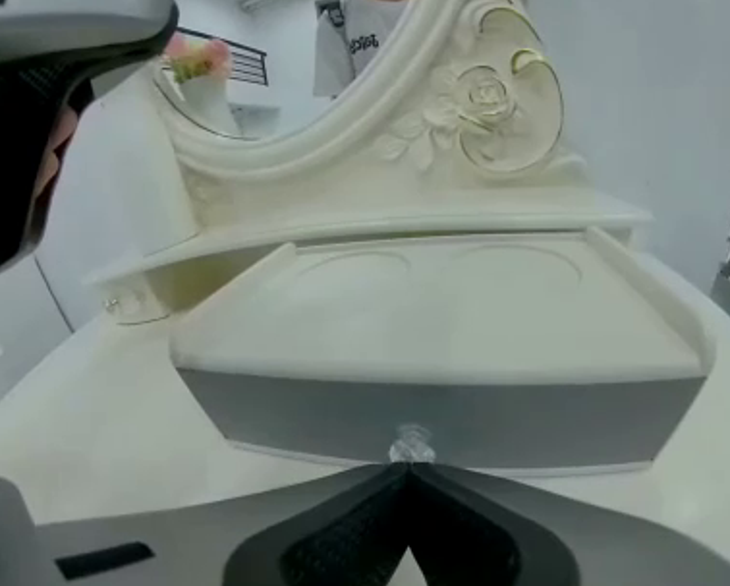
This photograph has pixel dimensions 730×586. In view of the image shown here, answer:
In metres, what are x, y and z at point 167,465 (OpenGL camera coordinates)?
(-0.140, -0.112, -0.166)

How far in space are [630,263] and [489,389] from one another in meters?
0.12

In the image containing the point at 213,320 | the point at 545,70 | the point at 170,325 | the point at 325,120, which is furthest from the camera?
the point at 170,325

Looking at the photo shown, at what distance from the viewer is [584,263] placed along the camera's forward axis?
0.15m

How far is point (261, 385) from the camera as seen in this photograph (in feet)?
0.42

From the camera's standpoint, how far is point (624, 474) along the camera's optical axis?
0.09 m

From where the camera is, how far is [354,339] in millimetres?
125

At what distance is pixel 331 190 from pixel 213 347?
27.8 cm

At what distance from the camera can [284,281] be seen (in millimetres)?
202

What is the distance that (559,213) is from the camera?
0.631ft

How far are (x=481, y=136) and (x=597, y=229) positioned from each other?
0.573 ft

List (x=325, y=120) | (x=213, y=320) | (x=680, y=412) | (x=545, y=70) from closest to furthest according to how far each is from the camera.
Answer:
(x=680, y=412)
(x=213, y=320)
(x=545, y=70)
(x=325, y=120)

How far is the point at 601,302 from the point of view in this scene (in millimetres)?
111

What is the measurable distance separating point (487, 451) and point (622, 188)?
0.37m

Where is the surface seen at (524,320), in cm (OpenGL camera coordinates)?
(6.8, -1.1, -11.3)

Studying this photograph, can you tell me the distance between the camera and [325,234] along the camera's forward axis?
260 mm

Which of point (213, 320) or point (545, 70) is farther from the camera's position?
point (545, 70)

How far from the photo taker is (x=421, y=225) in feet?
0.75

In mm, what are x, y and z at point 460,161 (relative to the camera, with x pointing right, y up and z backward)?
(103, 151, -307)

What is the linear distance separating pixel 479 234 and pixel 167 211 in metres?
0.39

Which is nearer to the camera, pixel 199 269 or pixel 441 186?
pixel 441 186

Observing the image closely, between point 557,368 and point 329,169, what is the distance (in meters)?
0.34

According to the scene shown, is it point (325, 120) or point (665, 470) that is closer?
point (665, 470)
